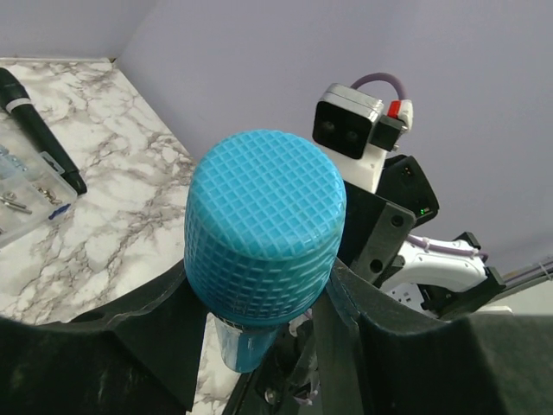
sensor-to-spot at 454,116 distance: 71.1 centimetres
true distance the spot at 293,184 to the black microphone seen at 39,130: 61.3 centimetres
farther object (the spot at 228,83 | the black microphone seen at 39,130): the spot at 228,83
camera range to the spot at 60,106: 63.9 centimetres
which farther the spot at 293,184 or the spot at 116,67: the spot at 116,67
the spot at 149,274 depth from viewpoint: 58.9 centimetres
the spot at 116,67 → the spot at 86,140 length: 30.2 centimetres
